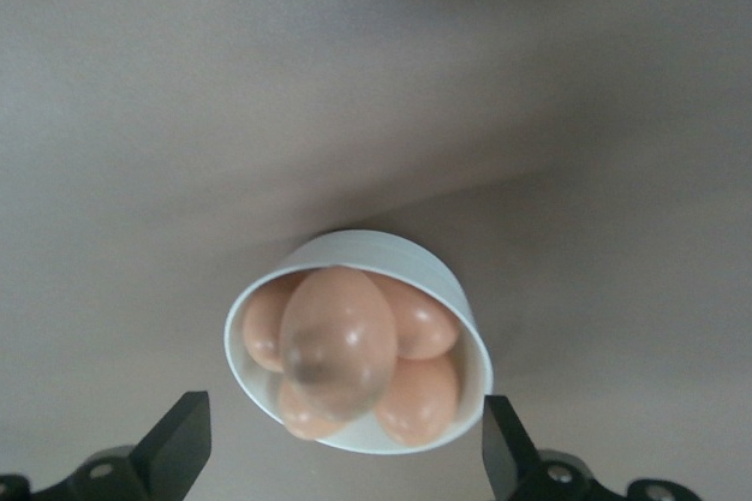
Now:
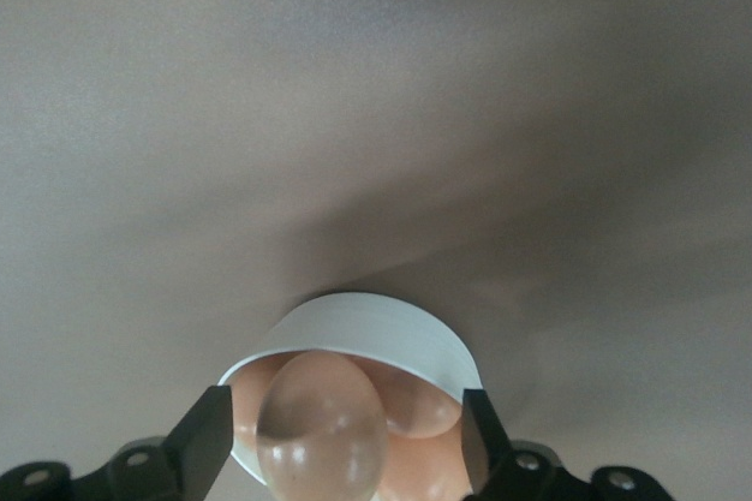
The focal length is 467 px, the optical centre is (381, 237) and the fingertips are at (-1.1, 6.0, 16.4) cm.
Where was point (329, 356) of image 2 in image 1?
[349, 271]
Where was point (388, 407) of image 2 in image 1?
[398, 322]
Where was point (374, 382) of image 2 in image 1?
[386, 298]
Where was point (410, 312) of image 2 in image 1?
[414, 247]
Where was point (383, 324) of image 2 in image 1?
[392, 253]
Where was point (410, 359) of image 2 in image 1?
[418, 279]
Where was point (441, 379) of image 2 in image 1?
[444, 297]
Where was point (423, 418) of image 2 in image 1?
[421, 342]
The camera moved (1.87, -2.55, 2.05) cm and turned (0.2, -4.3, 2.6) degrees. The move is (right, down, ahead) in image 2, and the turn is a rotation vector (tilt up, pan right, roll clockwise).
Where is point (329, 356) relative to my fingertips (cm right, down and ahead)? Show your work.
Same point in image 1: (349, 271)
Lens distortion: small
With the camera's turn undone = (349, 271) rotated by (-0.2, 4.3, -2.6) degrees = (386, 273)
Disparity in y = 273 - 356 = -83 px
Pixels from centre = 273 - 237 = 36 px
Depth = (focal length * move down - pixels from centre * move ahead) / disparity = (467 * (-2.55) - 36 * 2.05) / (-83) = (-1190.85 - 73.8) / (-83) = -1264.65 / (-83) = 15.2 cm
Right of the camera = (x - centre x) * depth / focal length = (329 - 381) * 15.2 / 467 = -1.7 cm
Down from the camera = (y - centre y) * depth / focal length = (356 - 237) * 15.2 / 467 = 3.9 cm
From the fingertips = (right, down, depth) - fingertips = (-1.7, 3.9, 15.2) - (-1.1, 6.0, 16.4) = (-0.6, -2.1, -1.2) cm
Between the fingers? no
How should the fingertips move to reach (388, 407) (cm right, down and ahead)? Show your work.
Same point in image 1: (398, 322)
Lens distortion: small
With the camera's turn undone = (398, 322) rotated by (-0.2, 4.3, -2.6) degrees = (437, 323)
Disparity in y = 323 - 407 = -84 px
Pixels from centre = 323 - 237 = 86 px
Depth = (focal length * move down - pixels from centre * move ahead) / disparity = (467 * (-2.55) - 86 * 2.05) / (-84) = (-1190.85 - 176.3) / (-84) = -1367.15 / (-84) = 16.3 cm
Right of the camera = (x - centre x) * depth / focal length = (388 - 381) * 16.3 / 467 = 0.2 cm
Down from the camera = (y - centre y) * depth / focal length = (407 - 237) * 16.3 / 467 = 5.9 cm
From the fingertips = (right, down, depth) - fingertips = (0.2, 5.9, 16.3) - (-1.1, 6.0, 16.4) = (1.3, -0.1, -0.1) cm
Between the fingers? yes
